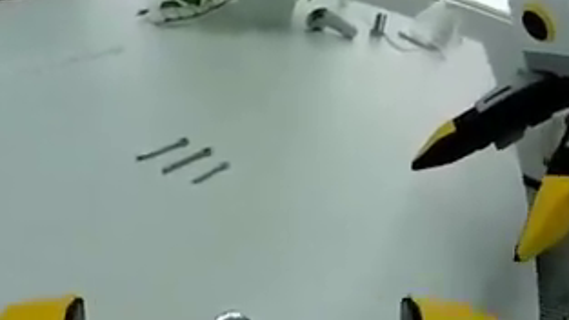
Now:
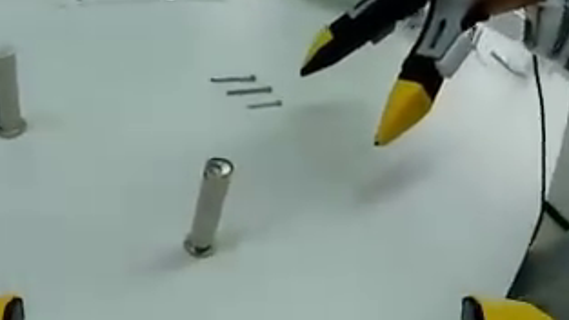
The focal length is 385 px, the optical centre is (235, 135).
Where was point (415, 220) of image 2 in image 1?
[422, 257]
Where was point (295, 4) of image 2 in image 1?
[194, 37]
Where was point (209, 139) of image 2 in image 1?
[166, 244]
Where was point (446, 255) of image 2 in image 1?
[466, 282]
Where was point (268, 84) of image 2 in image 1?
[205, 146]
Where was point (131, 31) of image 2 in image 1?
[28, 116]
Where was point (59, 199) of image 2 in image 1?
out of view
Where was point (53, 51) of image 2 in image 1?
out of view
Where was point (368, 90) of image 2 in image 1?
[308, 116]
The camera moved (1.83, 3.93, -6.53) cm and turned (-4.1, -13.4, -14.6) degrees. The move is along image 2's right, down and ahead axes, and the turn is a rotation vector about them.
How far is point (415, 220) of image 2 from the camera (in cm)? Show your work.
In image 1: (422, 257)
Lens distortion: too large to triangulate
Estimated depth ~ 27.9 cm
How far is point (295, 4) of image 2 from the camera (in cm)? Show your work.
In image 1: (194, 37)
Lens distortion: too large to triangulate
Estimated depth ~ 72.0 cm
